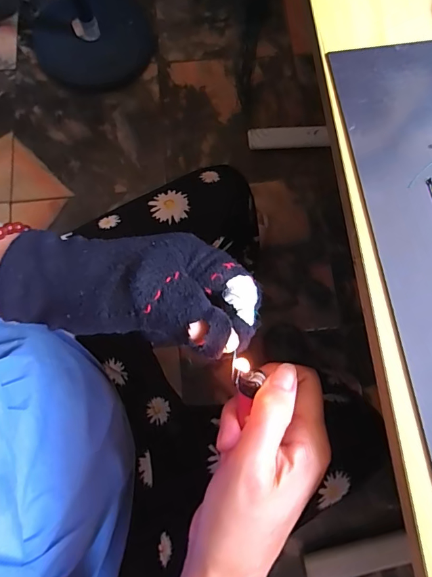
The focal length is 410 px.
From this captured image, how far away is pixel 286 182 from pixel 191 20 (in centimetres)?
59.6

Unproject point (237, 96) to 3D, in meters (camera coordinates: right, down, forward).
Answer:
(0.063, -0.553, 1.084)

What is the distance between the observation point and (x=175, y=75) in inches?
43.79

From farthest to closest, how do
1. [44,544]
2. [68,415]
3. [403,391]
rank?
[68,415], [44,544], [403,391]

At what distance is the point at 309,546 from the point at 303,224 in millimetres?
739

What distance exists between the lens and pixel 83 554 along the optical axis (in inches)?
14.42

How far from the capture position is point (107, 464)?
39.1cm

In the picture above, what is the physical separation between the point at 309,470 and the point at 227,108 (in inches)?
41.06

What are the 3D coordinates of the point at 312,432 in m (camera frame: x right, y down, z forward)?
(0.058, 0.081, 0.253)

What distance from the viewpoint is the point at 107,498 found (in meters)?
0.39

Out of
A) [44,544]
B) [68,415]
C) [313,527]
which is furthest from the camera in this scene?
[313,527]

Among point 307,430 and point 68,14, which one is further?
point 68,14

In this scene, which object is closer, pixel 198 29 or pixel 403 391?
pixel 403 391

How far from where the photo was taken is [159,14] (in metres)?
1.14

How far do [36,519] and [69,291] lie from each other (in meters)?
0.19

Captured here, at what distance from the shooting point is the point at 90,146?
107.8 cm

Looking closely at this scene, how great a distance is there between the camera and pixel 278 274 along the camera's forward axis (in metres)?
1.09

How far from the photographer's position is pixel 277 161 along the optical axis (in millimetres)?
1064

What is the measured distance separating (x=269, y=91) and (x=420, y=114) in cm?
98.2

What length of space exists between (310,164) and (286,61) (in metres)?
0.35

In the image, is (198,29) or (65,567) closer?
(65,567)

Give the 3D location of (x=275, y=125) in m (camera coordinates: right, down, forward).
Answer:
(0.166, -0.457, 1.061)

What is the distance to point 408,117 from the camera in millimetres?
229
